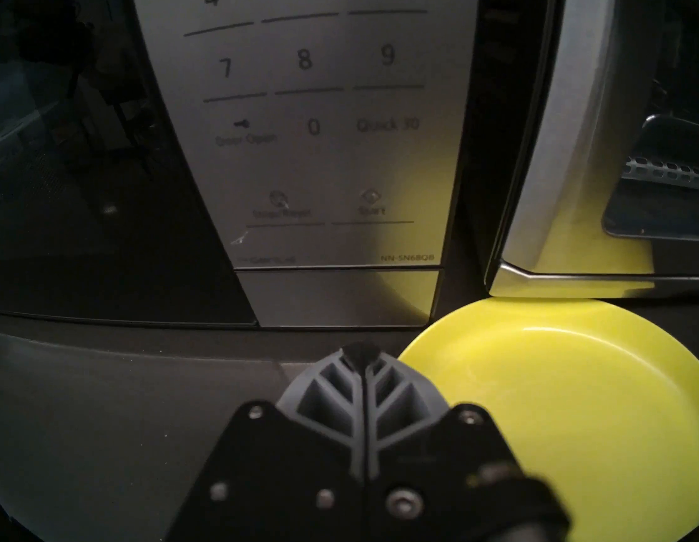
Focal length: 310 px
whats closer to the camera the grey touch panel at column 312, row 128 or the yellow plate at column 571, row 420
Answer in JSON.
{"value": "grey touch panel"}

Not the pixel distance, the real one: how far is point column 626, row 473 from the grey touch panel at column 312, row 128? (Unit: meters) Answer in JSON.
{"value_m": 0.192}

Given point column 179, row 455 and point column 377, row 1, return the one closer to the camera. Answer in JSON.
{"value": "point column 377, row 1"}

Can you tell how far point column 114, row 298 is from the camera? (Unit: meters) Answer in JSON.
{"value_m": 0.150}

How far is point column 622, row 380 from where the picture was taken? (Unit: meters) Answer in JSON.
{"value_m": 0.130}

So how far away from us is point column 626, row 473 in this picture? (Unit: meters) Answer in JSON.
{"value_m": 0.105}

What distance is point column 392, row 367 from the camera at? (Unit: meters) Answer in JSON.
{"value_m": 0.100}

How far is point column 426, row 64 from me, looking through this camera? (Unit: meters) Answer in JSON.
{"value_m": 0.070}

